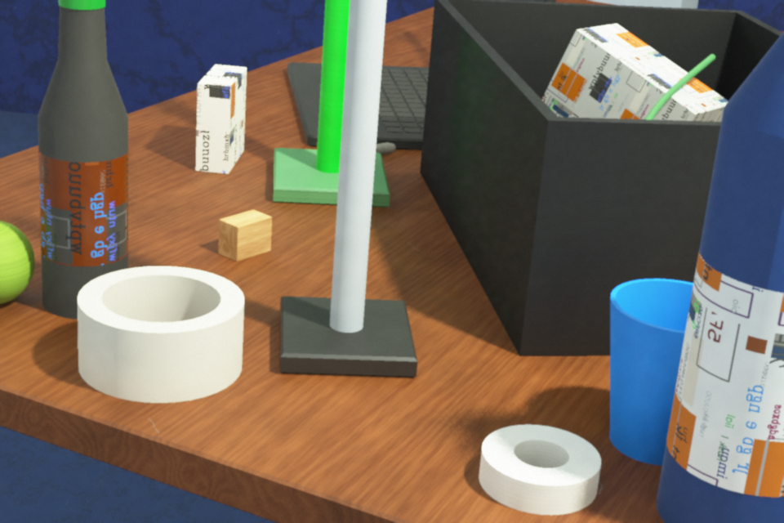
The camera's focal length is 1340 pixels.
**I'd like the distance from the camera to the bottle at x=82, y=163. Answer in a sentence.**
The picture puts the bottle at x=82, y=163 at a depth of 89.4 cm.

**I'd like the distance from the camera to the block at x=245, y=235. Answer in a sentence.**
The picture puts the block at x=245, y=235 at a depth of 105.3 cm.

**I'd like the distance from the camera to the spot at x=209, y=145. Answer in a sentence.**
The picture puts the spot at x=209, y=145 at a depth of 124.2 cm.

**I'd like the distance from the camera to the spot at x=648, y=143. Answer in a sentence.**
The picture puts the spot at x=648, y=143 at a depth of 88.8 cm.

